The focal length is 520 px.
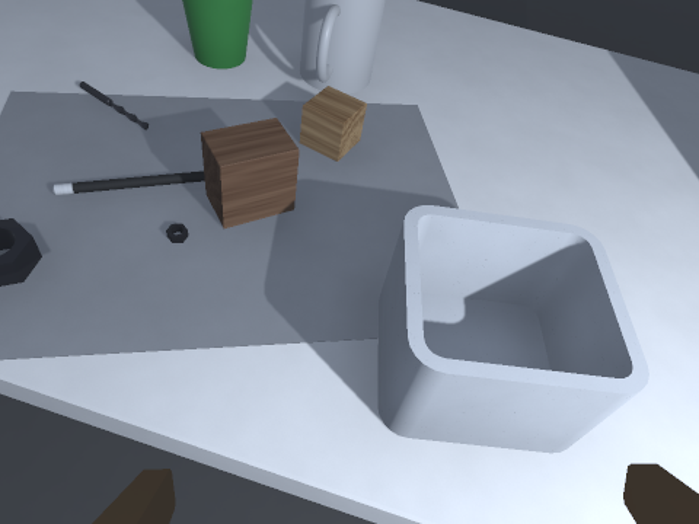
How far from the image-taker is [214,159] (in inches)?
13.47

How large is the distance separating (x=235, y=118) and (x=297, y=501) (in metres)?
0.757

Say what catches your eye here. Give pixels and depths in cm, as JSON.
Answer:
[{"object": "block", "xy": [249, 171], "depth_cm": 35.1}, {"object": "bin", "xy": [503, 319], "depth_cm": 36.0}, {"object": "nut", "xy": [176, 229], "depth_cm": 37.0}, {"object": "pen", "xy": [127, 182], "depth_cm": 38.7}, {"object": "cup", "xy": [219, 31], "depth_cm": 48.2}]

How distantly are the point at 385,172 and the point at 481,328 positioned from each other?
16.6 cm

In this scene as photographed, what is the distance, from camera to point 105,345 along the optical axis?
0.308 m

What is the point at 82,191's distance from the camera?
1.245ft

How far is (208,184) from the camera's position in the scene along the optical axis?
0.380 meters

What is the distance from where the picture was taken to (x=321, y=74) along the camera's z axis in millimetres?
467

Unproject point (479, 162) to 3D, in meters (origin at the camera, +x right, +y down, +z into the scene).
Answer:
(0.120, -0.092, 0.478)

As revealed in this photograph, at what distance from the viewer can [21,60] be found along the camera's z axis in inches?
18.86

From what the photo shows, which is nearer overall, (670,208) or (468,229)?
(468,229)

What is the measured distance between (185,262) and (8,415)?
87.7cm

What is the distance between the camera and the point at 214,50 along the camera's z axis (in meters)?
0.498

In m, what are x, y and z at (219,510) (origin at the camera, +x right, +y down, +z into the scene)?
(-0.235, 0.447, 0.931)

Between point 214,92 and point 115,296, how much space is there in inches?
9.58

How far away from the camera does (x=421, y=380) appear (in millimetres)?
251
